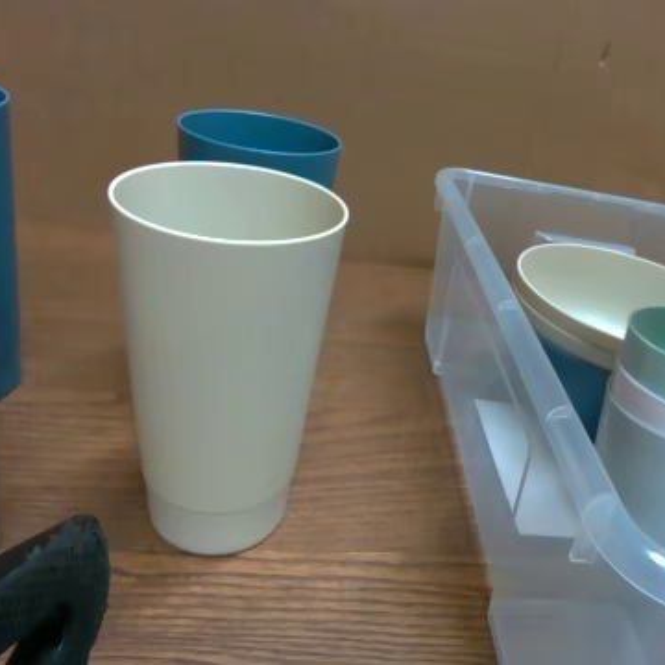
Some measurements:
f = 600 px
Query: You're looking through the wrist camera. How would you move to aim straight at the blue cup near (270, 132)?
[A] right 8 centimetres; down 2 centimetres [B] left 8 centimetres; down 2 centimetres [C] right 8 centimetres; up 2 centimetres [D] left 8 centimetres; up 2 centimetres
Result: D
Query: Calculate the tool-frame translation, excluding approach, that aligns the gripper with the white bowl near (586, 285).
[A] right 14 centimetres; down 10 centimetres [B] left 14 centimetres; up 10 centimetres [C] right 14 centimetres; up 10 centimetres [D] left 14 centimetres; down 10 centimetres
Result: A
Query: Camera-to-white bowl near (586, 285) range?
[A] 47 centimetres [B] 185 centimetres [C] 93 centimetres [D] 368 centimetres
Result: A
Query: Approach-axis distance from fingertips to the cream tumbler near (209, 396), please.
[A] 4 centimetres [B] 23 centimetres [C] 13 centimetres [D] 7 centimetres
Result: C
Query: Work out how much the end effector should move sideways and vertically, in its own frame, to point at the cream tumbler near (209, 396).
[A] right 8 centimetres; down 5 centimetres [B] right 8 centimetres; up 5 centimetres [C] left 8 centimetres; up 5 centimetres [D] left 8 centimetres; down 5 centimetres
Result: D
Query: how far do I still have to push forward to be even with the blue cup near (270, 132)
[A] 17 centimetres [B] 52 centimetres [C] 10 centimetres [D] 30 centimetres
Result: D
